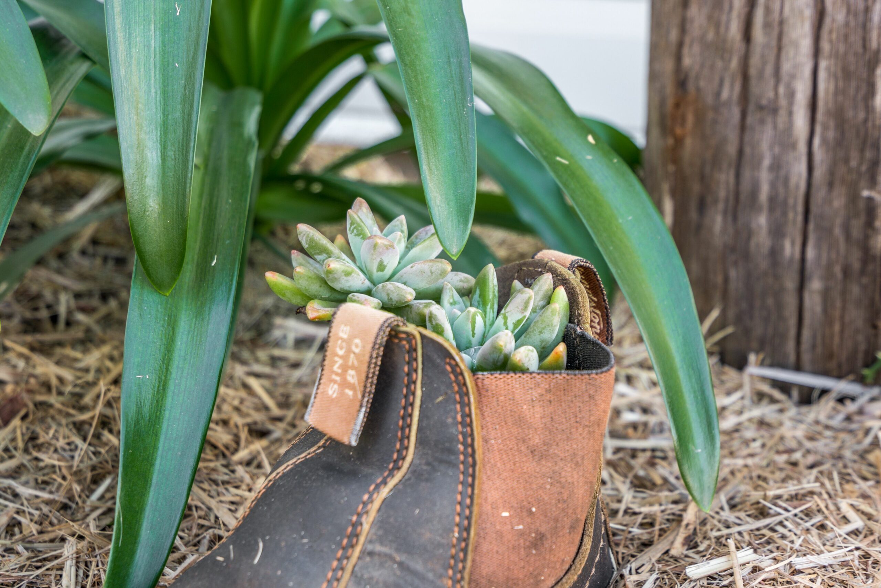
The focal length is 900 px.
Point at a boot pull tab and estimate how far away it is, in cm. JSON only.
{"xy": [350, 371], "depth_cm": 34.3}
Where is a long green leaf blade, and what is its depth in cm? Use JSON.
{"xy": [620, 248], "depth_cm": 45.8}
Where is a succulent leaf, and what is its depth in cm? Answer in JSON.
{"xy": [487, 295], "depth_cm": 38.5}
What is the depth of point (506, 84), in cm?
50.9
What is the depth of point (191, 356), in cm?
40.3
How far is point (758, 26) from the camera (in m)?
0.586
